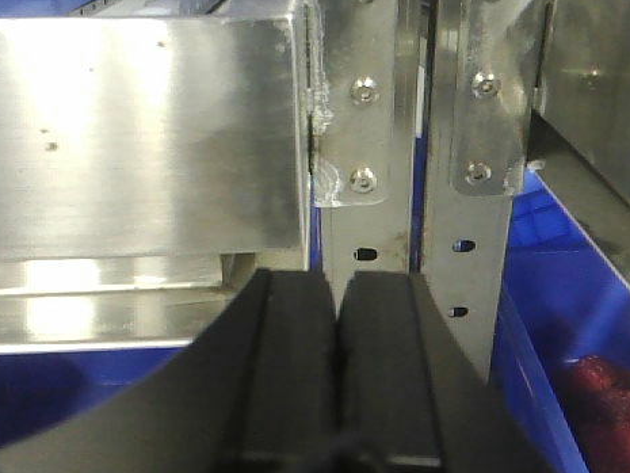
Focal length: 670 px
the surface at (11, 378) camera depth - 0.89 meters
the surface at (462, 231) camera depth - 0.36 meters
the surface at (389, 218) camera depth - 0.35 meters
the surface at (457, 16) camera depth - 0.30 meters
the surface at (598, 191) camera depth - 0.29 meters
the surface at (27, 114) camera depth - 0.18 meters
